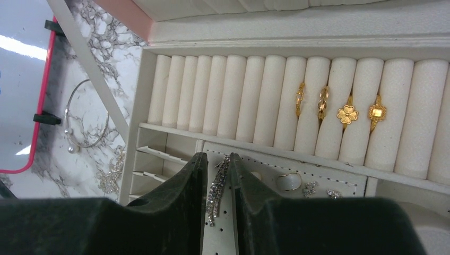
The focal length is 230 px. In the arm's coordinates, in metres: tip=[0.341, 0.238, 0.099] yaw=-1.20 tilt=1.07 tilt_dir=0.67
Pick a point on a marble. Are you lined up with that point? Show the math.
Marble: pixel (61, 175)
Spot straight below the gripper: (224, 158)
Offset right in the picture ≈ -0.355 m
Offset up in the picture ≈ -0.029 m
Picture right, in the arm's axes = (cos(yaw), sin(yaw)) = (cos(-1.20), sin(-1.20)) = (0.362, -0.932)
Picture up, in the arm's axes = (-sin(yaw), cos(yaw)) = (0.932, 0.362)
Move = offset right × picture right + offset up × picture up = -0.355 × (0.362, -0.932) + (-0.029) × (0.932, 0.362) = (-0.156, 0.320) m
Goal = tip + move = (0.341, 0.238) + (-0.156, 0.320) = (0.185, 0.558) m
Distance to move = √((-0.156)² + 0.320²) = 0.356 m
Lined up (within 0.02 m)? 0.356 ≥ 0.02, so no
